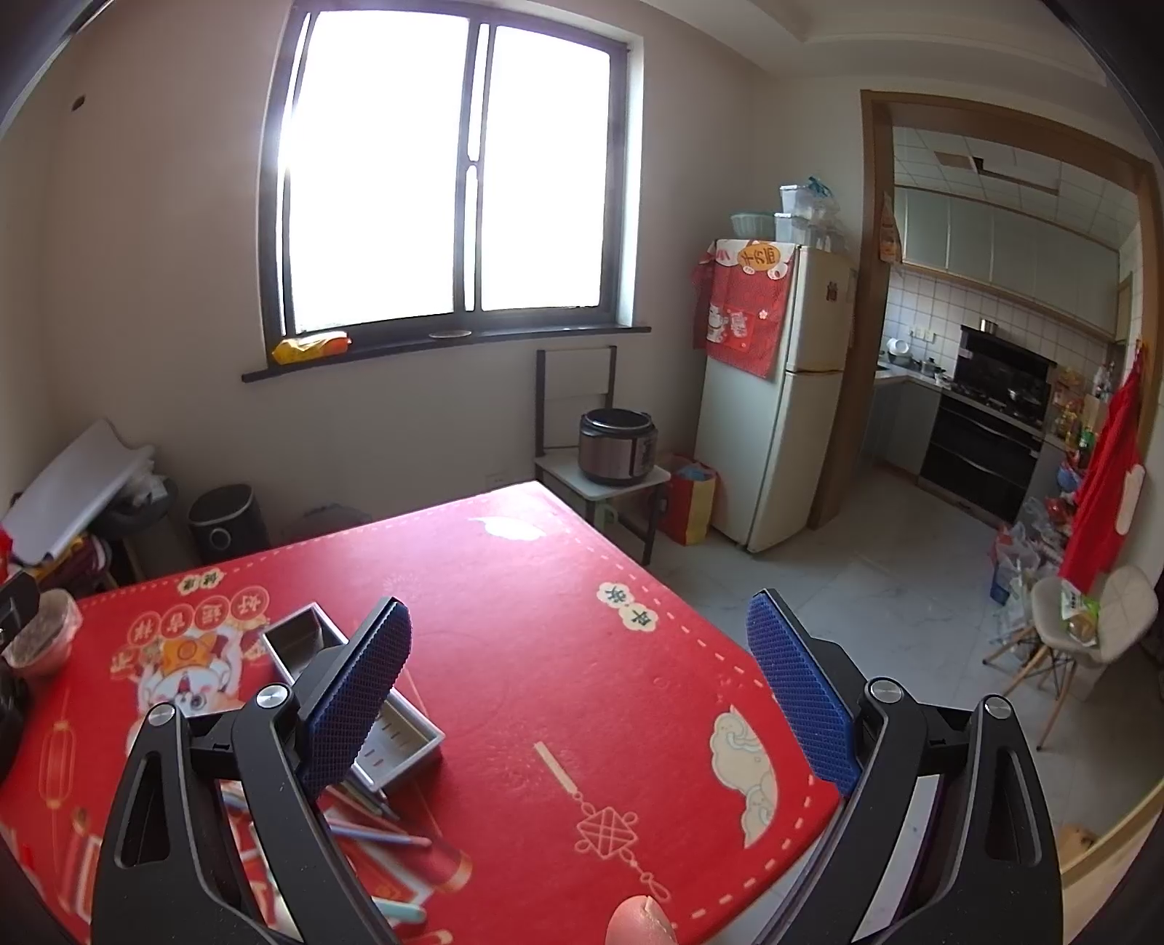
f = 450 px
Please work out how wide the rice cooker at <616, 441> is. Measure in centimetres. Roughly 26.6 centimetres.
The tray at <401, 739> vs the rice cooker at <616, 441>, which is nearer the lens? The tray is closest.
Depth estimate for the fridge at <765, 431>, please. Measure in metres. Roughly 1.729 metres from the viewpoint.
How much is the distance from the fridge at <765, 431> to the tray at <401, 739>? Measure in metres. I get 1.720 metres.
